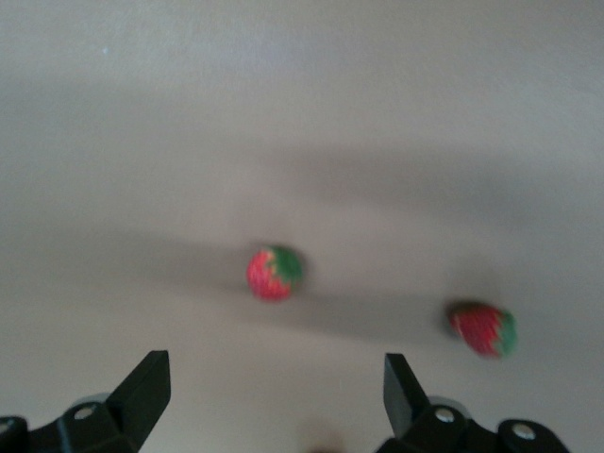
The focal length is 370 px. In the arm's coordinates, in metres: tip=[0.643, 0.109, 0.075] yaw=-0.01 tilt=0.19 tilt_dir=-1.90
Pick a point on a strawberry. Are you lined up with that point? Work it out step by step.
Strawberry: at (276, 268)
Spot straight below the gripper: (290, 300)
Gap right in the picture ~ -0.008 m
Gap up in the picture ~ 0.021 m
Picture right, in the arm's axes = (cos(yaw), sin(yaw)) = (cos(-0.01), sin(-0.01)) = (1.000, -0.010)
Picture up, in the arm's axes = (-sin(yaw), cos(yaw)) = (0.010, 1.000)
Move = gap right * picture right + gap up * picture up = -0.008 * (1.000, -0.010) + 0.021 * (0.010, 1.000) = (-0.008, 0.021) m
Goal = tip + move = (0.643, 0.109) + (-0.008, 0.021) = (0.635, 0.130) m
Length of the move = sqrt((-0.008)**2 + 0.021**2) = 0.022 m
Lined up (within 0.02 m)? 0.022 >= 0.02, so no
